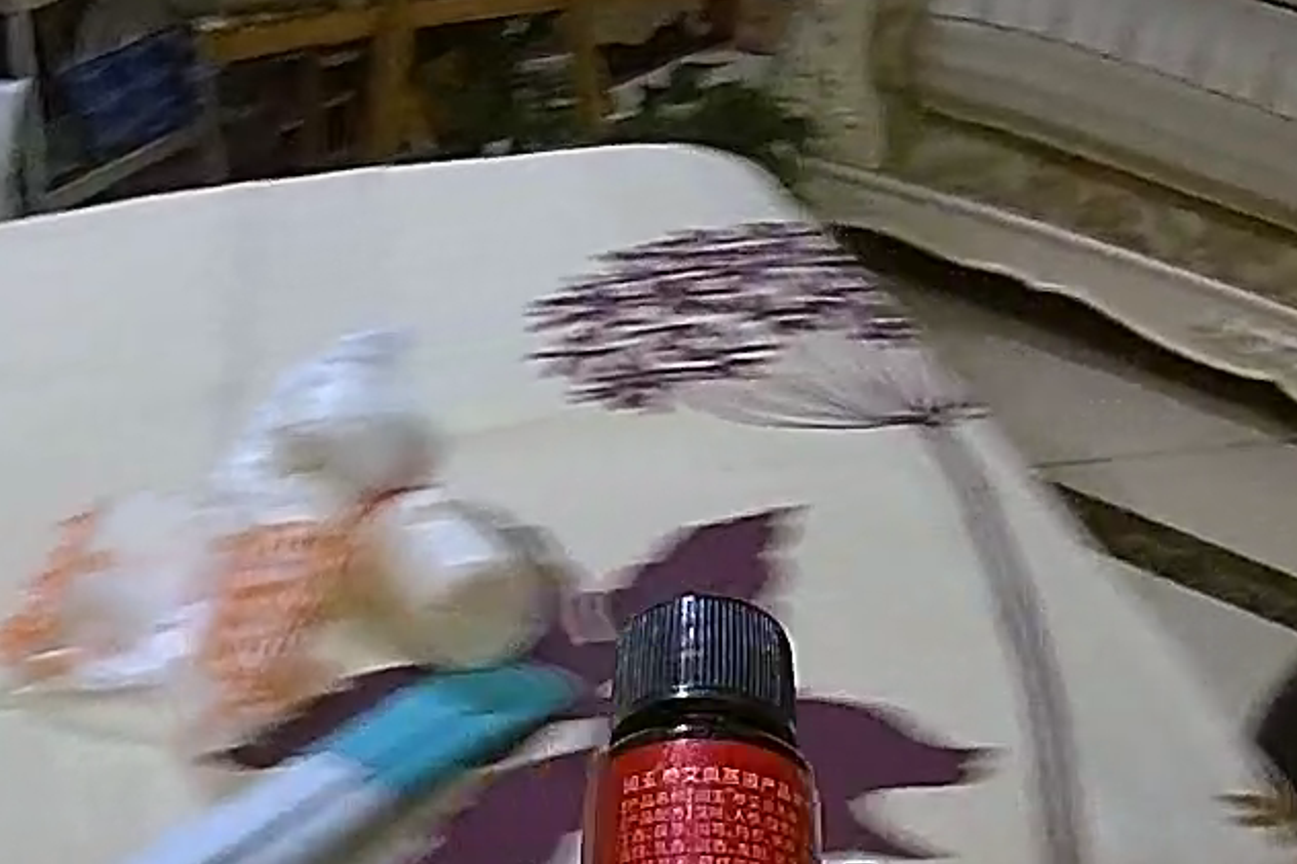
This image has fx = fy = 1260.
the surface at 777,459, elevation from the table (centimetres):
0.0
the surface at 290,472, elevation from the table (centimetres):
2.2
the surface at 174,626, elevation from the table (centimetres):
1.6
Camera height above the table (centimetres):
16.9
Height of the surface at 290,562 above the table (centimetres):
2.1
